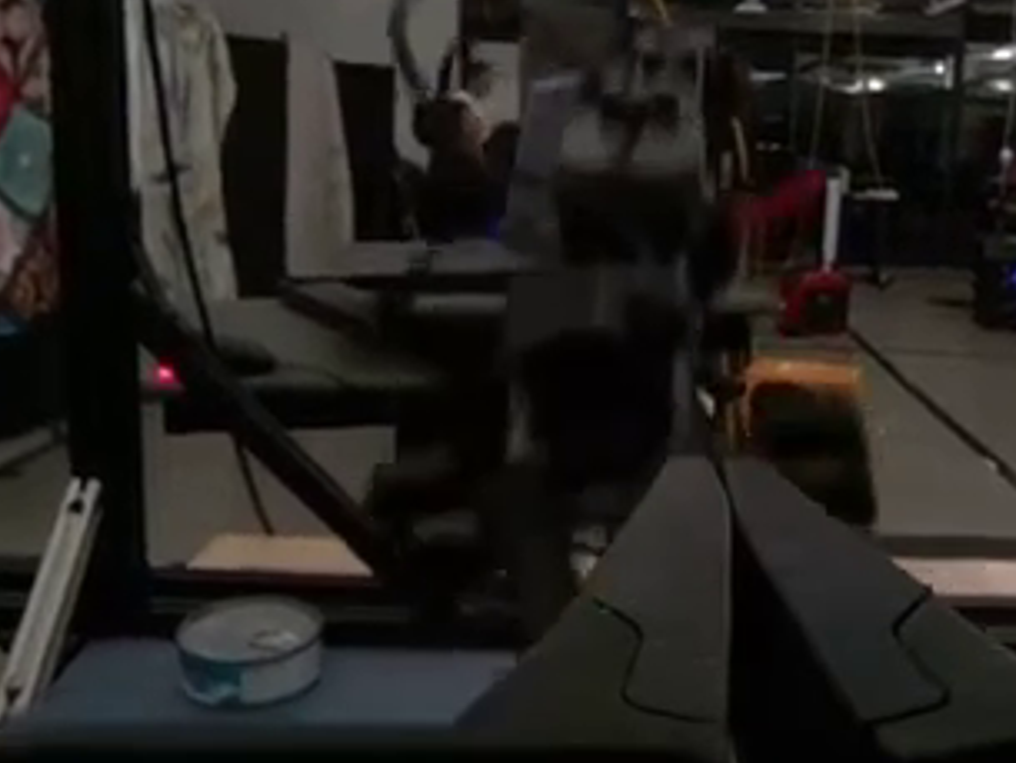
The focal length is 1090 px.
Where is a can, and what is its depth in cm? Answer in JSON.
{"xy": [248, 638], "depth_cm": 64.5}
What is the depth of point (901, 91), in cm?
557.2
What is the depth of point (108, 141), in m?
0.653
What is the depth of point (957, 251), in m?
5.640
